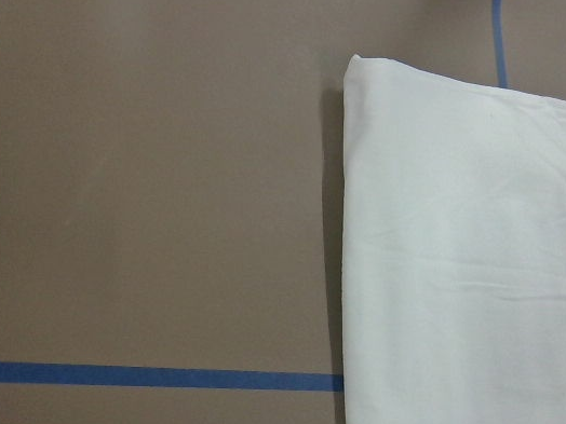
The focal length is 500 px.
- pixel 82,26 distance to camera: 12.1 inches
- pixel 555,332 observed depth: 15.2 inches
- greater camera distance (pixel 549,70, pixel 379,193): Pixel 549,70
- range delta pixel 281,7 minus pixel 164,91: 2.1 inches
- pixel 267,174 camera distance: 13.0 inches
